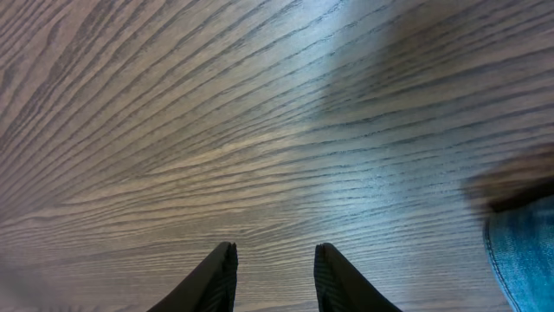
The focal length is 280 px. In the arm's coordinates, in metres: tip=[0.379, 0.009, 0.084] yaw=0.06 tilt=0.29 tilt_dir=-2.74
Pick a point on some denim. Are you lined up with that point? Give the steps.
Denim: pixel (518, 229)
Going straight down, the gripper lands at: (316, 139)
Offset right in the image ≈ 0.104 m
Offset up in the image ≈ -0.020 m
Image right, in the arm's axes = (cos(yaw), sin(yaw)) = (cos(0.06), sin(0.06)) = (0.998, 0.060)
Image up, in the arm's axes = (-sin(yaw), cos(yaw)) = (-0.060, 0.998)
Move = offset right × image right + offset up × image up = 0.104 × (0.998, 0.060) + (-0.020) × (-0.060, 0.998) = (0.105, -0.014) m
Target = tip + move = (0.379, 0.009) + (0.105, -0.014) = (0.484, -0.005) m
Length of the move = √(0.105² + (-0.014)²) = 0.106 m
Lined up (within 0.02 m)? 0.106 ≥ 0.02, so no
